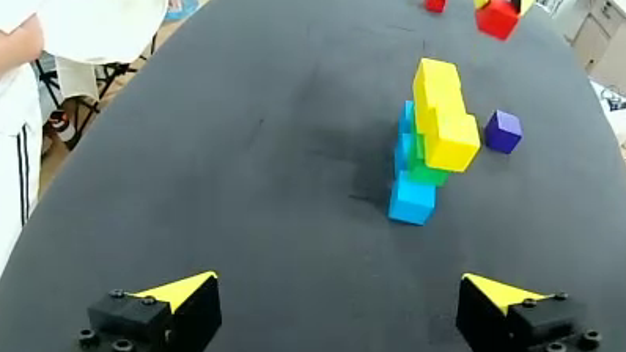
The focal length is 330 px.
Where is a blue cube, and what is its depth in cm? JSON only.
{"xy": [411, 205], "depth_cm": 24.9}
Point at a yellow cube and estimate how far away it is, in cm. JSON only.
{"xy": [453, 139], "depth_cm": 21.1}
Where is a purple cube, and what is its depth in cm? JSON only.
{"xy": [502, 134], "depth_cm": 31.8}
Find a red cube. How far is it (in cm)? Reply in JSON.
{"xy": [499, 18], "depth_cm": 24.9}
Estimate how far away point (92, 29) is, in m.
0.93
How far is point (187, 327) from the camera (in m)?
0.08
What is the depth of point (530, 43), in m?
0.53
